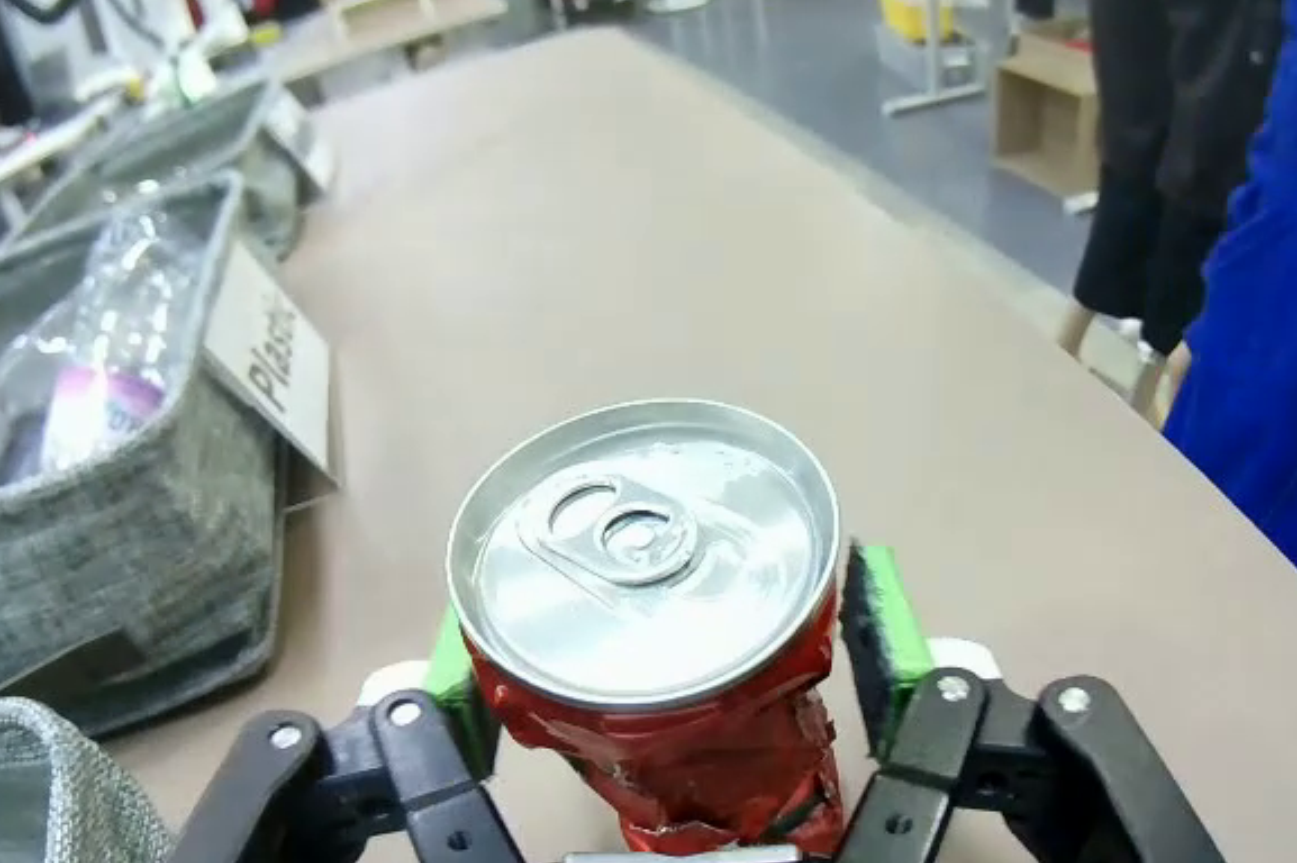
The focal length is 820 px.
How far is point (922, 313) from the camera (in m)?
0.35
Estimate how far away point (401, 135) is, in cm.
67.7
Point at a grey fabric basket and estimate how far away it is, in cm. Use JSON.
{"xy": [104, 587], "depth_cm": 20.0}
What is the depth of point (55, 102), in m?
2.07
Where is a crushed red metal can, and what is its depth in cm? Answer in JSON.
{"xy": [644, 553], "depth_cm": 10.6}
